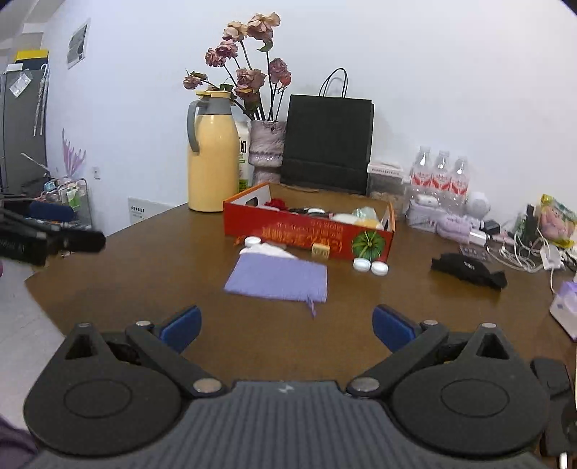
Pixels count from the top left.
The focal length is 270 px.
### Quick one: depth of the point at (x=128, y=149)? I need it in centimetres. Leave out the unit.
118.2

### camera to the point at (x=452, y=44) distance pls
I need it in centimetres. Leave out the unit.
52.9

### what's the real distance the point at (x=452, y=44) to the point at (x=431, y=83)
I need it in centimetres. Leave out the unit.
16.6

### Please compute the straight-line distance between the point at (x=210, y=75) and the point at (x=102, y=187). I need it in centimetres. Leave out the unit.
105.3

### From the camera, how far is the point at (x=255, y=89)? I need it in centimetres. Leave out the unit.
66.1

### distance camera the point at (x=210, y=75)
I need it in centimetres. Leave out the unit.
87.2

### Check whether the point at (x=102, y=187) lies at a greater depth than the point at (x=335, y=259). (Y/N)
Y.

